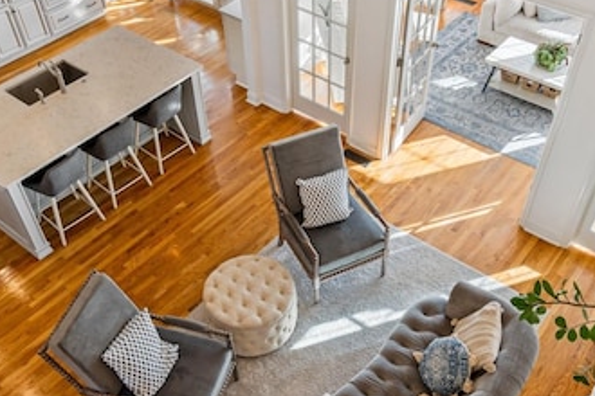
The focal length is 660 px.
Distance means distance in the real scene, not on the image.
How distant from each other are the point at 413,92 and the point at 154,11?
4050mm

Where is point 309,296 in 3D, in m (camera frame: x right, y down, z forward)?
(0.09, 0.75, 5.00)

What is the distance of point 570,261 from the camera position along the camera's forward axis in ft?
17.0

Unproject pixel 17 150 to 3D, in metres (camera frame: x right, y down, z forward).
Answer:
(-2.17, -0.37, 5.15)

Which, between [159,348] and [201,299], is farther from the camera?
[201,299]

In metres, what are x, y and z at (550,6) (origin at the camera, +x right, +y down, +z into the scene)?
(1.66, -1.26, 4.31)

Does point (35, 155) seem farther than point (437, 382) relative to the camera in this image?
Yes

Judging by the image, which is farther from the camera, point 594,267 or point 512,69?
point 512,69

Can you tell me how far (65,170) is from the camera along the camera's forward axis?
519 cm

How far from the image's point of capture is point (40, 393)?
4.49 meters

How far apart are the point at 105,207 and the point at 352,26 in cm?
266

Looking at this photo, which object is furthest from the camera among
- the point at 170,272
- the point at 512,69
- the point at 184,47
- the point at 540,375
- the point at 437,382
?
the point at 184,47

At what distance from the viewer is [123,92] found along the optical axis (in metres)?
5.69

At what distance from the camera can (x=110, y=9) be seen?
8601 millimetres

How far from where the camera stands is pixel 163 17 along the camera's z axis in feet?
27.8

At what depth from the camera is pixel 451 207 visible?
5665 mm

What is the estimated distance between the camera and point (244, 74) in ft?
23.1

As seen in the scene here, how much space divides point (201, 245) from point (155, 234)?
0.42 metres

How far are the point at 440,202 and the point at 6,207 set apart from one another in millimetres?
3576

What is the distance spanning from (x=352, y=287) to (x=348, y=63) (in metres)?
2.02

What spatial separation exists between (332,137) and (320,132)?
0.34 feet

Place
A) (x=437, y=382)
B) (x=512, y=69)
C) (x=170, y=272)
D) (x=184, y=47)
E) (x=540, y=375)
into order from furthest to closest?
(x=184, y=47)
(x=512, y=69)
(x=170, y=272)
(x=540, y=375)
(x=437, y=382)

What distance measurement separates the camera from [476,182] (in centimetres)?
588
